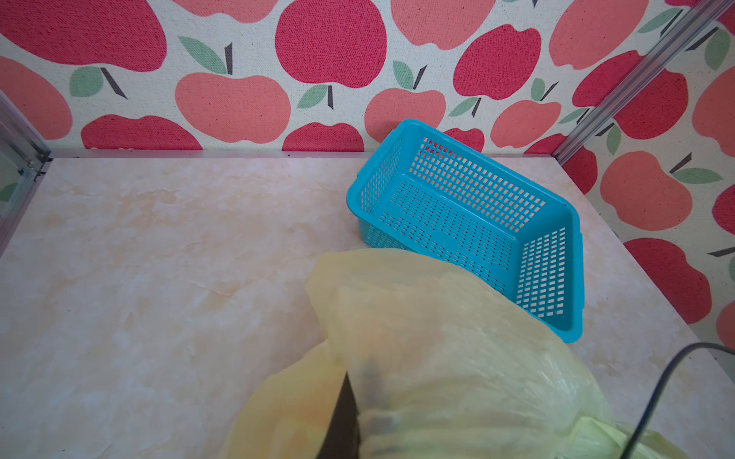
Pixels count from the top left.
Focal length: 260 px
Checking: how far is the spot at pixel x=113, y=403 from my camera right now (centimetres)? Tell me briefly.
Answer:
The depth is 28.1 centimetres.
Checking: how far is the spot at pixel x=213, y=151 from my camera right now (centimetres)? Tell me briefly.
Answer:
The depth is 51.9 centimetres.
Checking: how far is the spot at pixel x=631, y=209 from my camera right now (centimetres)? Tell me briefly.
Answer:
The depth is 63.4 centimetres.
Checking: how far is the spot at pixel x=467, y=152 from my camera right now (centimetres)? Tell me briefly.
Answer:
The depth is 48.5 centimetres.
Checking: how far is the spot at pixel x=579, y=73 from my camera right now (centimetres)? Tell me briefly.
Answer:
The depth is 57.8 centimetres.
Checking: how far is the spot at pixel x=160, y=350 from my camera right now (centimetres)? Tell me briefly.
Answer:
The depth is 31.4 centimetres.
Between the spot at pixel x=579, y=73 and the spot at pixel x=160, y=350, what's the distance (centimetres)? Tell me briefly.
Answer:
Roughly 90.9 centimetres in a straight line.
In this picture, how far from the camera is the spot at pixel x=563, y=65 (centimetres)? Tell me briefly.
Answer:
55.4 centimetres.
